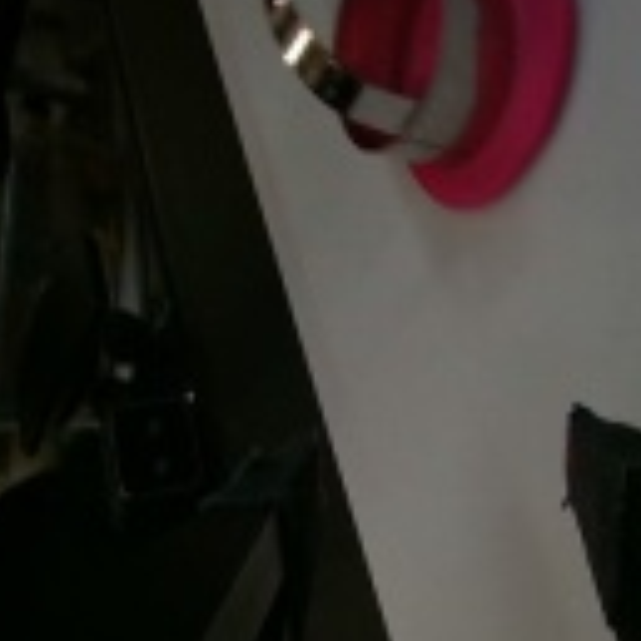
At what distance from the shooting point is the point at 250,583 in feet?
0.323

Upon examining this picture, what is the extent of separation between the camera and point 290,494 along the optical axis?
0.120 meters

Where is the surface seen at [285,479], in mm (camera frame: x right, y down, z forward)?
(-5, 19, 121)

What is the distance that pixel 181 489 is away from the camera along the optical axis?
0.419 meters

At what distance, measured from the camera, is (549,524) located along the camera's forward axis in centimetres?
24.3

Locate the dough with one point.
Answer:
[504, 37]

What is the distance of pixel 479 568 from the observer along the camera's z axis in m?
0.265

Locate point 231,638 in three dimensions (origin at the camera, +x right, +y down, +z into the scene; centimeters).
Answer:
(-1.0, 2.8, 9.1)

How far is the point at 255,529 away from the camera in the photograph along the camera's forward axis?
0.104 metres

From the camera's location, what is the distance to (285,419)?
0.359m

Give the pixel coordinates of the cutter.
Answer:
[355, 27]

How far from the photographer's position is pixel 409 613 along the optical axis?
29.1 cm
